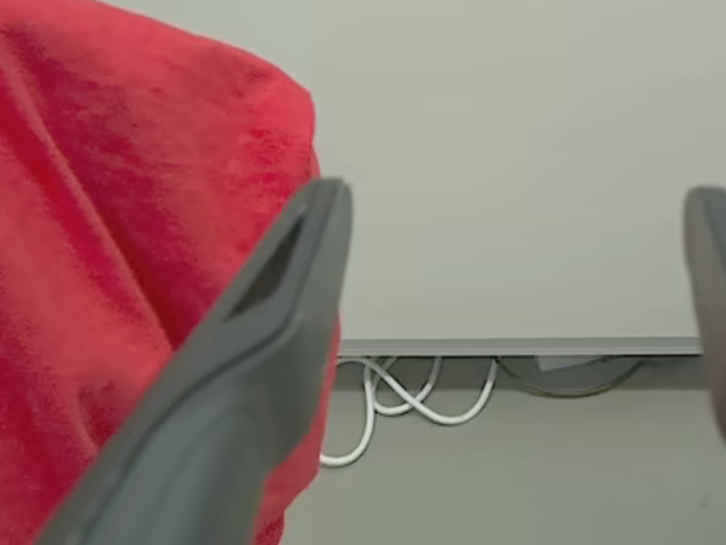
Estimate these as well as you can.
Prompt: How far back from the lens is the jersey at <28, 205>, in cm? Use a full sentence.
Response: The distance from the camera to the jersey at <28, 205> is 19.1 cm.

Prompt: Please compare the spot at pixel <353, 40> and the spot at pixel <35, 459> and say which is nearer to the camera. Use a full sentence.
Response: Looking at the spot at pixel <353, 40> and the spot at pixel <35, 459>, the camera sits closer to the spot at pixel <35, 459>.

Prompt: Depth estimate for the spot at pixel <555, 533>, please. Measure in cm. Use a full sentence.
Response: The distance from the camera to the spot at pixel <555, 533> is 73.1 cm.

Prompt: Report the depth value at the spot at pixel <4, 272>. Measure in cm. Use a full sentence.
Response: From the viewpoint of this photo, the spot at pixel <4, 272> is 18.2 cm away.

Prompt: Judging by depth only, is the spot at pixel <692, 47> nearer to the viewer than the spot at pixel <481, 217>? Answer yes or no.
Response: yes

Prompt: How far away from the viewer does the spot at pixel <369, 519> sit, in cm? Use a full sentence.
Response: The range from the camera to the spot at pixel <369, 519> is 78.7 cm.

